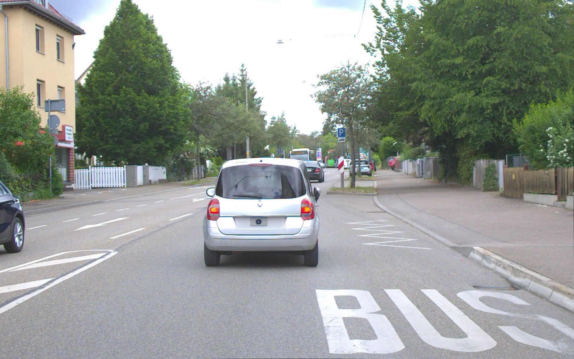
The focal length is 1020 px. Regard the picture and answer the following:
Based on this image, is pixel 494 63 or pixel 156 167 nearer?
pixel 494 63

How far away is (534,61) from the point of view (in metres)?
39.2

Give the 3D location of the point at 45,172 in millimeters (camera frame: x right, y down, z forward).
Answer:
(-10047, -132, 42923)

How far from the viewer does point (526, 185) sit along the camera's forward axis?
3298 cm

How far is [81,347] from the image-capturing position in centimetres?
854

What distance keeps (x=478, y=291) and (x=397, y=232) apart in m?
9.60

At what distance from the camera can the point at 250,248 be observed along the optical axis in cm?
1381

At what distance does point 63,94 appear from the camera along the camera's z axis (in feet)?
180

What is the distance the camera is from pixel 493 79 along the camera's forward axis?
40954 millimetres

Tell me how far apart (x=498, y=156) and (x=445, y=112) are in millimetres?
2765

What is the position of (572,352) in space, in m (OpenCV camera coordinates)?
(2.34, 1.43, 8.32)

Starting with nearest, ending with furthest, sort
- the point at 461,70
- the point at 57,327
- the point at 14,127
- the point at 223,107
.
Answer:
the point at 57,327 < the point at 14,127 < the point at 461,70 < the point at 223,107

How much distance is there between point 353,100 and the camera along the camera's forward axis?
144 feet

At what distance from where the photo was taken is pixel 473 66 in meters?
41.1

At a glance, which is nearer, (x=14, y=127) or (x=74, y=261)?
(x=74, y=261)

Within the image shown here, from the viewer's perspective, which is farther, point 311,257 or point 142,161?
point 142,161

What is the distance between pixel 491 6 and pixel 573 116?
516 inches

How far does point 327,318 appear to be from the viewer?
32.9ft

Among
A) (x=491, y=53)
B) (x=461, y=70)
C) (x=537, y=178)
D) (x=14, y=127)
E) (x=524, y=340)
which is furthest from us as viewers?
(x=461, y=70)

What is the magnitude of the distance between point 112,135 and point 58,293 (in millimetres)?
54539

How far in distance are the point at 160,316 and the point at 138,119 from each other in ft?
180

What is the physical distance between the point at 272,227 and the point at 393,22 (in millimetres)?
33946

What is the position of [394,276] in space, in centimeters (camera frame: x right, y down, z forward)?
(146, 134, 1372)
